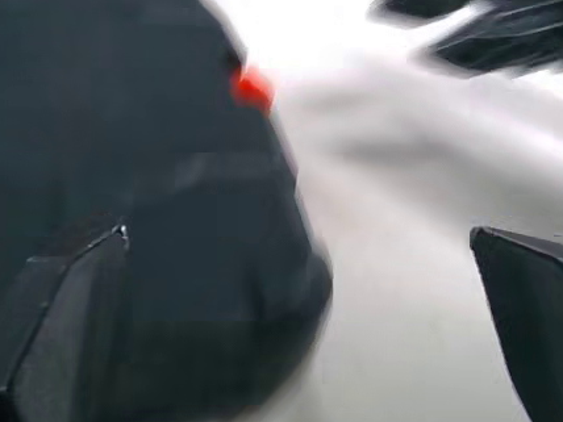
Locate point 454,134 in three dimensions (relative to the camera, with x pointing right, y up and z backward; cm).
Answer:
(10.6, 4.7, -32.6)

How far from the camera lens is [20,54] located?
178 millimetres

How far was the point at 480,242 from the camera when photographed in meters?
0.099

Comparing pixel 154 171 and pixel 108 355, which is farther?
pixel 154 171

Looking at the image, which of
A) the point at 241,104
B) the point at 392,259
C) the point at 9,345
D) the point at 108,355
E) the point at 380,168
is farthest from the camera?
the point at 380,168

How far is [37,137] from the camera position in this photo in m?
0.149

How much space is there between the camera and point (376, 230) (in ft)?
0.795

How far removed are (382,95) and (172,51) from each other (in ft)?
0.562

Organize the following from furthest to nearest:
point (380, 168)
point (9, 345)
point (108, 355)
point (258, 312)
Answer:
point (380, 168) → point (258, 312) → point (108, 355) → point (9, 345)

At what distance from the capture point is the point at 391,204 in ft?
0.850

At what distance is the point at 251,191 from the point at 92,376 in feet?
0.292

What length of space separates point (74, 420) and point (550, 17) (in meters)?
0.234

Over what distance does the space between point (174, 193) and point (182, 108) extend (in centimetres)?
4.4

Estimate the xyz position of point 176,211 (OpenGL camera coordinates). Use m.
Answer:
(-0.029, 0.000, -0.142)

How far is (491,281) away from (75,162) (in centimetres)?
11.2

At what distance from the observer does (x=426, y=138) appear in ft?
1.028

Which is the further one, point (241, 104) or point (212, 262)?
point (241, 104)

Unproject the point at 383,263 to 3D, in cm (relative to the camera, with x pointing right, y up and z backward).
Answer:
(4.4, -2.3, -22.8)

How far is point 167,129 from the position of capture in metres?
0.168

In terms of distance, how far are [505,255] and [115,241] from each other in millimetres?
68

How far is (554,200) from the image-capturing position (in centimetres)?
30.1

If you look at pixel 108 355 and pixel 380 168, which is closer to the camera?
pixel 108 355

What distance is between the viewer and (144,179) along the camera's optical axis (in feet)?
0.485
